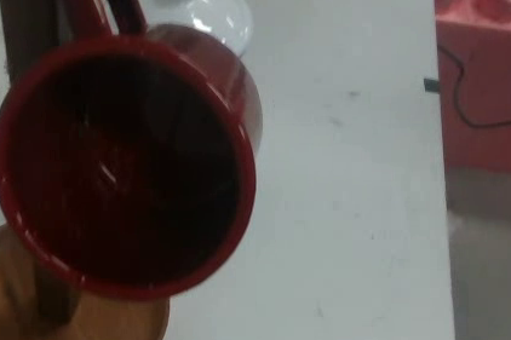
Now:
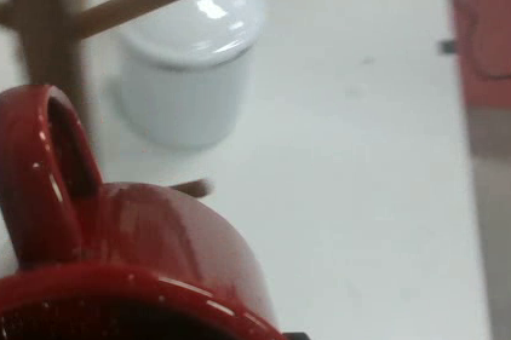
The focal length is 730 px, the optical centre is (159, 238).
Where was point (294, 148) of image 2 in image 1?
[276, 171]
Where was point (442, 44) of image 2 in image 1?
[426, 82]
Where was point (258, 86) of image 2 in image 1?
hidden
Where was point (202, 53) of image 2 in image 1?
hidden
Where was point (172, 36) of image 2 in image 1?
hidden
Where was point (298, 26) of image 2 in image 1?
[287, 57]
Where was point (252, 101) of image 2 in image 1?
hidden
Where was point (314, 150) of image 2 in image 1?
[295, 174]
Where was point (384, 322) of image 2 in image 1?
out of view
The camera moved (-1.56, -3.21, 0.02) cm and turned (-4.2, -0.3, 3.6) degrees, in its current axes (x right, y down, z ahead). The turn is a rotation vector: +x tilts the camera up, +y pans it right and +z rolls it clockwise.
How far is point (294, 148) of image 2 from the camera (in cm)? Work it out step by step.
In image 1: (276, 171)
Lens distortion: small
Without the rotation = (276, 171) rotated by (4.2, 0.3, -3.6) degrees = (275, 109)
Shift in y = 109 − 148 = -39 px
Pixels from centre = 109 − 238 = -129 px
Depth = (focal length × move down − pixels from centre × move ahead) ÷ shift = (730 × (-3.21) − (-129) × 0.02) ÷ (-39) = (-2343.3 − (-2.58)) ÷ (-39) = -2340.72 ÷ (-39) = 60.0 cm
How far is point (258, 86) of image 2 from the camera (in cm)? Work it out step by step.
In image 1: hidden, so can't triangulate
Depth by eye ≈ 63.6 cm
